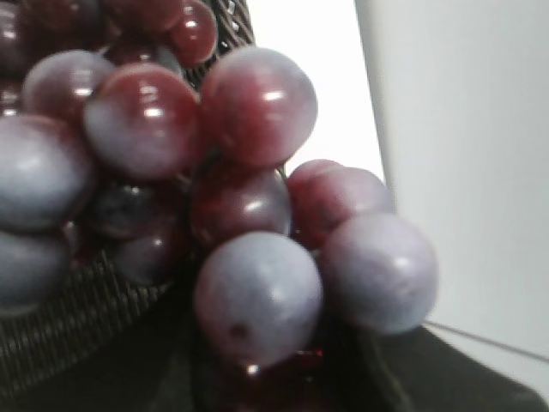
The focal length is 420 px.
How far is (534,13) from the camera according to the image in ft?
1.402

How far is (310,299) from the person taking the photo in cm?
7.5

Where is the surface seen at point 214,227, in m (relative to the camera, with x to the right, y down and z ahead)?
(-0.013, 0.008, 0.087)

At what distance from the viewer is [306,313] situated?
7.3cm

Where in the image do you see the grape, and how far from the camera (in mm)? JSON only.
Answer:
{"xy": [214, 198], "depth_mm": 87}

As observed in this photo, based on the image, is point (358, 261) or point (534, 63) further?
point (534, 63)

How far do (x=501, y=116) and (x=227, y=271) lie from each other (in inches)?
17.21

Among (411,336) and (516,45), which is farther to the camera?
(516,45)

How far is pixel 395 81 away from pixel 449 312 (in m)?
0.237

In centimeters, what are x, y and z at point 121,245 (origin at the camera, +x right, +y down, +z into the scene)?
(-3.4, 1.2, 9.4)

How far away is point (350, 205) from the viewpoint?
0.091 m

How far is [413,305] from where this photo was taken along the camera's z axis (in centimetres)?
7.2

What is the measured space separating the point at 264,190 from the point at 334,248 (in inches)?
0.78

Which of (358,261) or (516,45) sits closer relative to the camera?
(358,261)

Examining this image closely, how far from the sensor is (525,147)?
16.78 inches

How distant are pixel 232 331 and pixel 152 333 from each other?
1.6cm

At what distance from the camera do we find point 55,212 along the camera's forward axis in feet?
0.245

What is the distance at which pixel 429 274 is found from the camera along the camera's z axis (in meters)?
0.074
